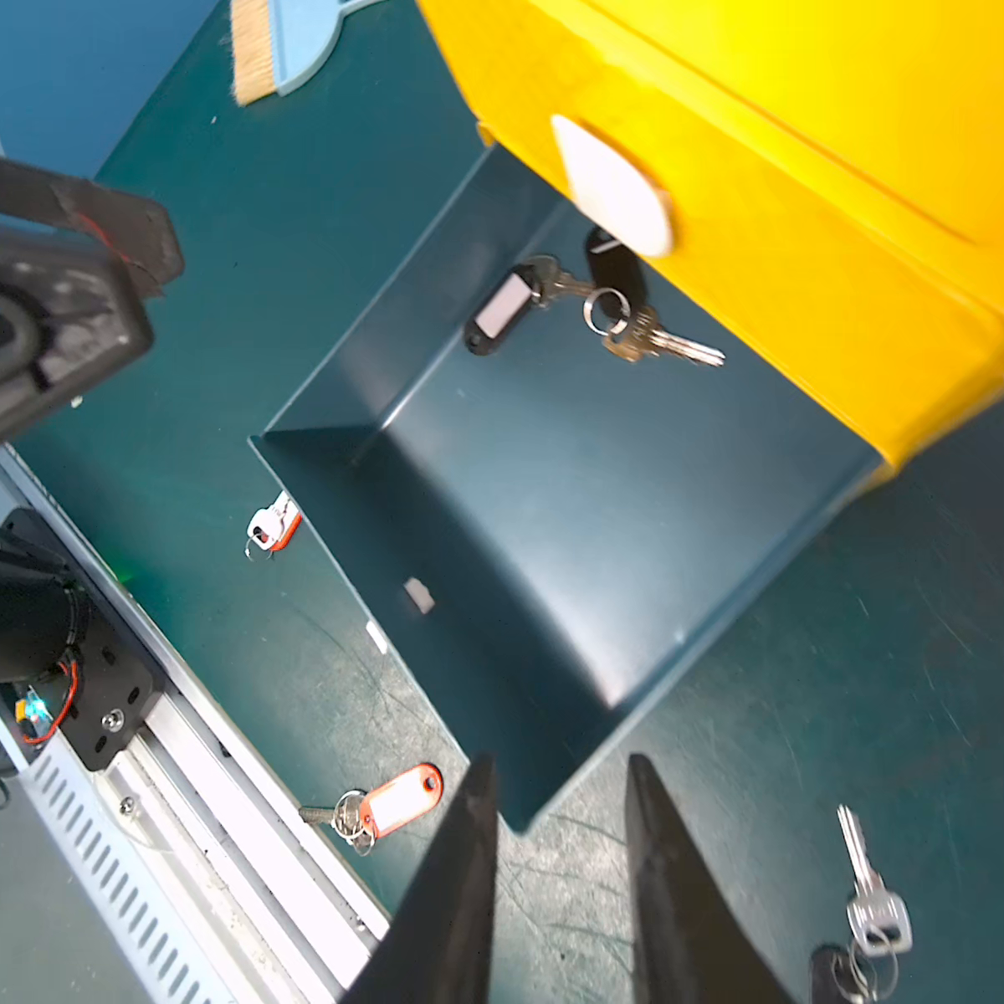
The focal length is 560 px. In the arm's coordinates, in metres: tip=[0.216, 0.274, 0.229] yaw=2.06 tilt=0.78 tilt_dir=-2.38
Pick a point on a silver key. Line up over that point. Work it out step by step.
Silver key: pixel (879, 922)
Where the gripper would land: (622, 732)
Gap right in the image ≈ 0.098 m
Gap up in the image ≈ -0.084 m
Image right, in the arm's axes = (cos(yaw), sin(yaw)) = (cos(2.06), sin(2.06)) = (-0.470, 0.883)
Image up, in the arm's axes = (-sin(yaw), cos(yaw)) = (-0.883, -0.470)
Move = gap right × image right + gap up × image up = 0.098 × (-0.470, 0.883) + (-0.084) × (-0.883, -0.470) = (0.028, 0.126) m
New position = tip + move = (0.216, 0.274) + (0.028, 0.126) = (0.244, 0.400) m
Length of the move = √(0.028² + 0.126²) = 0.129 m
Lined up before moving (within 0.02 m)? 0.129 ≥ 0.02, so no
